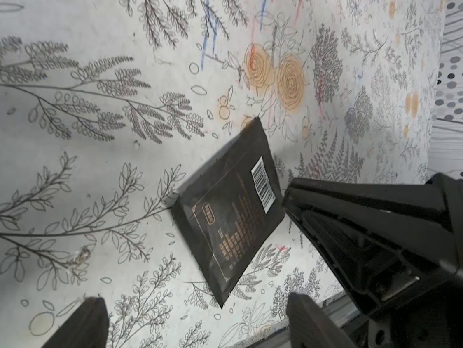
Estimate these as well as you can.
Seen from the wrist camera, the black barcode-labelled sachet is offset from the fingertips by 52 mm right.
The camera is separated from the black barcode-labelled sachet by 197 mm.
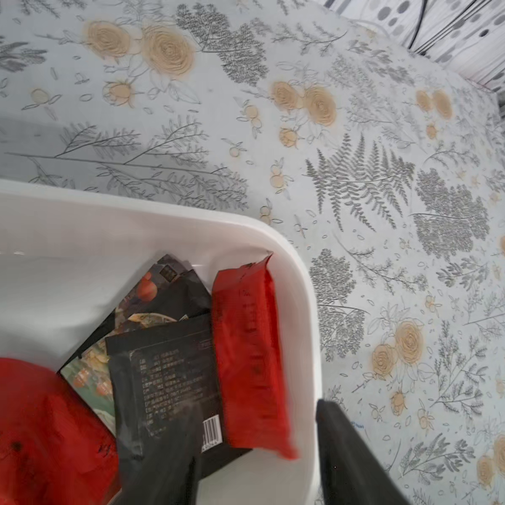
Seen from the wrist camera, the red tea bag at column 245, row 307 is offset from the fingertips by 5 mm left.
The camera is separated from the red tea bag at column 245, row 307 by 173 mm.
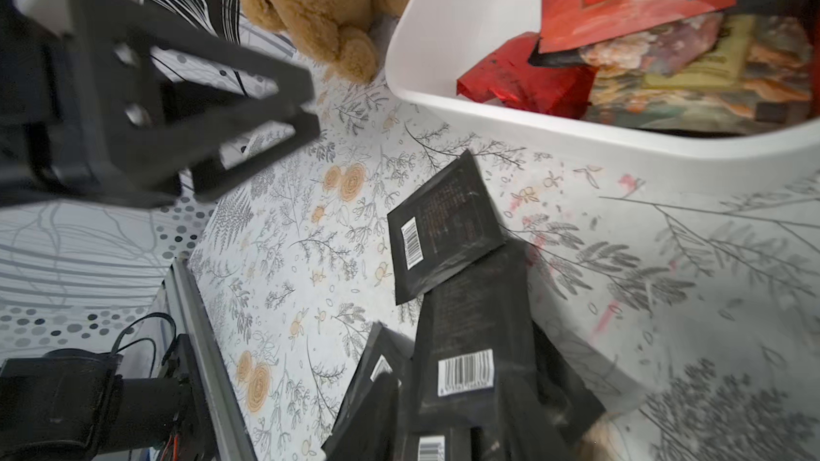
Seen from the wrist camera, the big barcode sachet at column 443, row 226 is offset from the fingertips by 4 mm left.
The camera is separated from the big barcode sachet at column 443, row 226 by 227 mm.
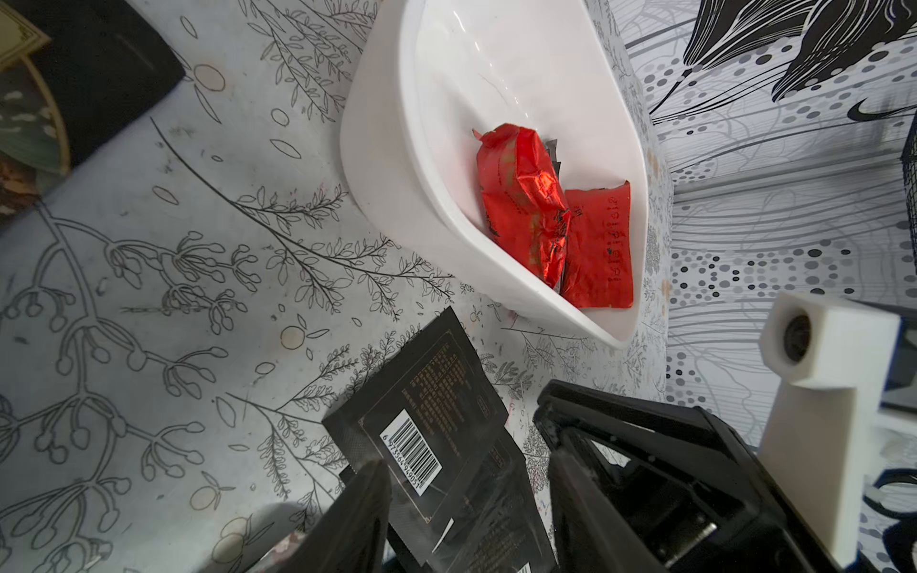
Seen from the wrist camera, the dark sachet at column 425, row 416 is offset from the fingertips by 19 mm left.
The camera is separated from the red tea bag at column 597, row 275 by 265 mm.
